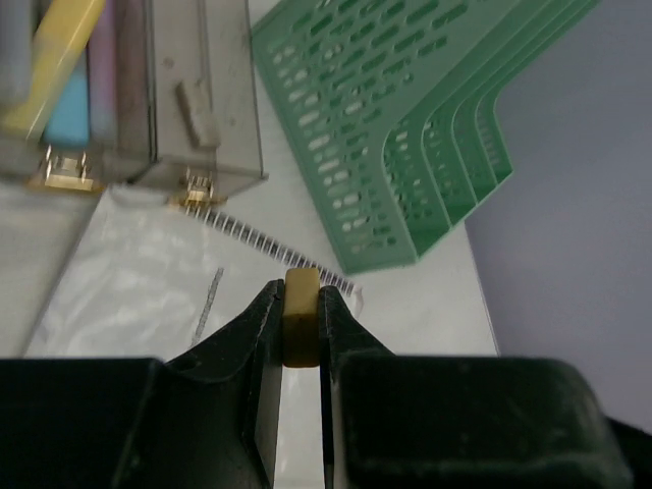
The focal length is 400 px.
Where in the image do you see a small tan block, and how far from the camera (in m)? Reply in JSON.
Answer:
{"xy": [301, 316], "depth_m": 0.120}

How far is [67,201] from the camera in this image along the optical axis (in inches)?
9.90

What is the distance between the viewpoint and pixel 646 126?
1.686 ft

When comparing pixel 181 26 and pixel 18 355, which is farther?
pixel 181 26

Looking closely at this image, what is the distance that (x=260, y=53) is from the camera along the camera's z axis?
37.7 centimetres

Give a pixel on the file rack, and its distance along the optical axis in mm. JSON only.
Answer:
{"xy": [408, 132], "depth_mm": 398}

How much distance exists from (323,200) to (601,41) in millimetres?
453

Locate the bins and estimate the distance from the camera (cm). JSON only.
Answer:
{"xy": [194, 92], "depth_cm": 32.1}

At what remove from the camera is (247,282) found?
31.9 centimetres

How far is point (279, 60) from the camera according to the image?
1.204 feet

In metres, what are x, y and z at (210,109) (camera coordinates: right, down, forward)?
(-0.089, -0.115, 0.330)

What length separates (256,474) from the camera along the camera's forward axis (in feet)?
0.27

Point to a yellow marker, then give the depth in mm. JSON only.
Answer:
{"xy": [66, 41], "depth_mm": 233}

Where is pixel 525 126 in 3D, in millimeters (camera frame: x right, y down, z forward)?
(315, -186, 605)

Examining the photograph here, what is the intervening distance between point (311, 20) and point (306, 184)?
0.477 ft

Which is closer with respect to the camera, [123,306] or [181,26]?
[123,306]

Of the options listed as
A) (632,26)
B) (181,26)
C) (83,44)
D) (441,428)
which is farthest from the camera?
(632,26)

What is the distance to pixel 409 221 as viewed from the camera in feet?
1.45

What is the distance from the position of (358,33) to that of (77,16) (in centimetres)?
19.3

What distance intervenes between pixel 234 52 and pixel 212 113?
0.08 metres

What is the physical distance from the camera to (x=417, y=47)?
29.1 cm
